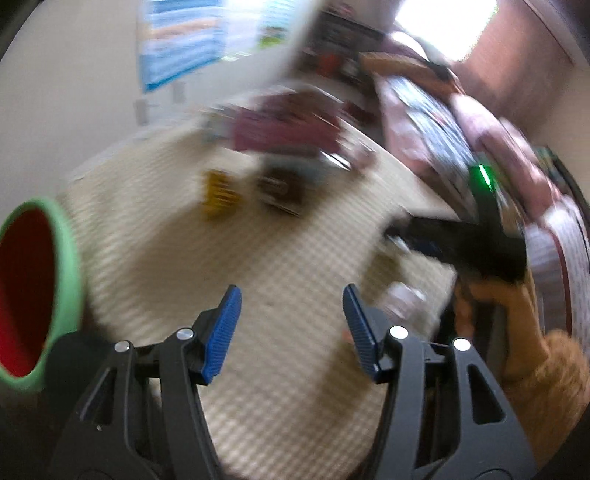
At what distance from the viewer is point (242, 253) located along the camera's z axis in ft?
0.757

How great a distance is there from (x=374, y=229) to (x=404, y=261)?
62mm

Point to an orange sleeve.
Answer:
(535, 369)

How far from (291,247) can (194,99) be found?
0.786m

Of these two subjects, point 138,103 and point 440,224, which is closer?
point 440,224

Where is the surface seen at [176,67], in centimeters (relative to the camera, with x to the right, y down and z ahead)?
(-37.3, -52.0, 50.4)

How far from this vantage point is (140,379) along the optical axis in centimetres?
5.4

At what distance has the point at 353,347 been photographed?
0.669ft

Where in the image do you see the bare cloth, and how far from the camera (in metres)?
[258,251], 0.237 metres

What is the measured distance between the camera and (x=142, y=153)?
10.47 inches

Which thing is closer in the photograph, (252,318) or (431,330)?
(252,318)

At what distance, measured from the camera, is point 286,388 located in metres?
0.168

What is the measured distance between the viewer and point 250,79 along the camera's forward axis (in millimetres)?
1052

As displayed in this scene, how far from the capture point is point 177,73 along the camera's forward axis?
0.524m

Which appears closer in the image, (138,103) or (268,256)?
(268,256)

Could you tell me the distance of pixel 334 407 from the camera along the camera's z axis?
0.542 ft

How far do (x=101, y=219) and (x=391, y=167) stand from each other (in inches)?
18.74

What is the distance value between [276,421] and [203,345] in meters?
0.148

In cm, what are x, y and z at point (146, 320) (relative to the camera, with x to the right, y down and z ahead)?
(-13.4, 8.0, 16.4)
